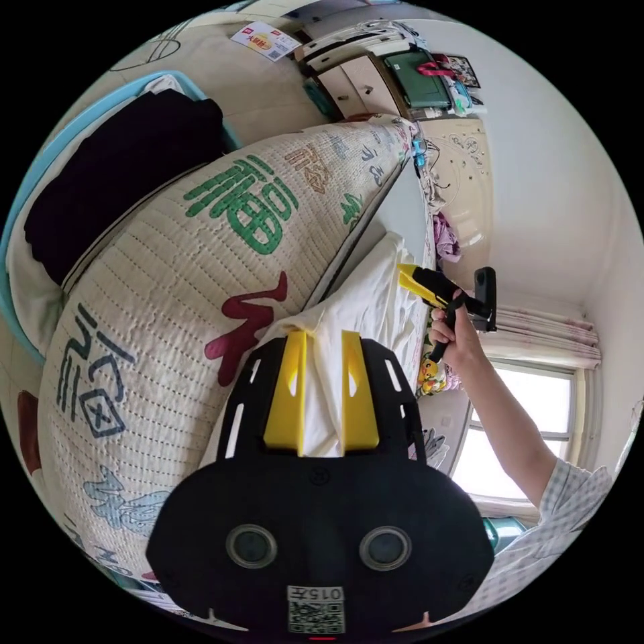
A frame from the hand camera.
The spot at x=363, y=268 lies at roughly 24 centimeters from the camera.
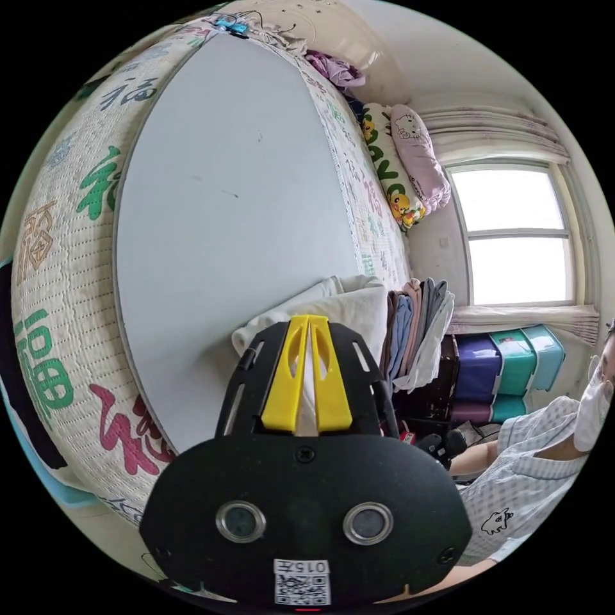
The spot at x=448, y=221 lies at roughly 117 centimeters from the camera.
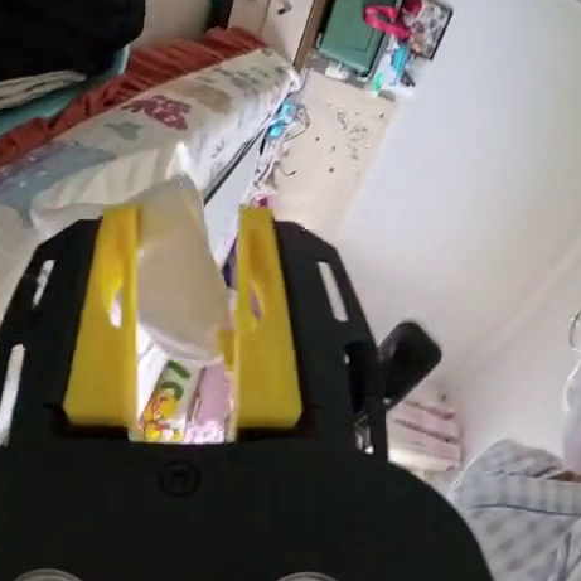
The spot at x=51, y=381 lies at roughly 6 centimeters from the camera.
